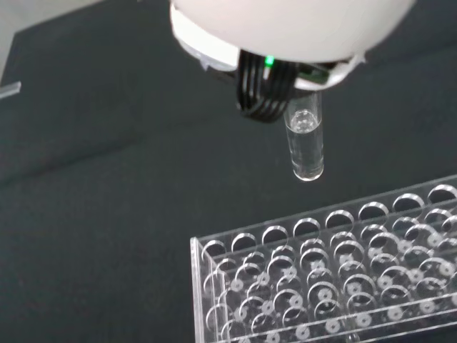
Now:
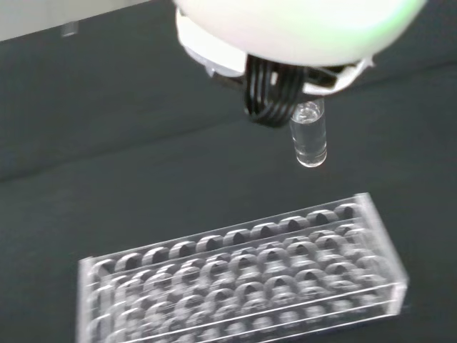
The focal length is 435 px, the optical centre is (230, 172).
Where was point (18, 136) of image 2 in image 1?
[97, 113]
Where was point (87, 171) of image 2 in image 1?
[174, 146]
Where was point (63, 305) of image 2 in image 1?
[164, 289]
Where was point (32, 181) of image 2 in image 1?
[117, 159]
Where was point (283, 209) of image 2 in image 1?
[407, 181]
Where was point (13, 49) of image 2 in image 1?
[83, 24]
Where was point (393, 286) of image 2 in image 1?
out of view
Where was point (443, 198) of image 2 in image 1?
out of view
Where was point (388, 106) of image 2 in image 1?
out of view
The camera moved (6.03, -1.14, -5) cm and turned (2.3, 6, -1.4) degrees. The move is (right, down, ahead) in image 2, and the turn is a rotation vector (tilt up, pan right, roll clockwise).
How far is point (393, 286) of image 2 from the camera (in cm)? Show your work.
Match in image 1: out of view, so can't triangulate
Depth ≈ 33.6 cm
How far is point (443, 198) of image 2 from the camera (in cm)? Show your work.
Match in image 1: out of view, so can't triangulate
Depth ≈ 43.4 cm
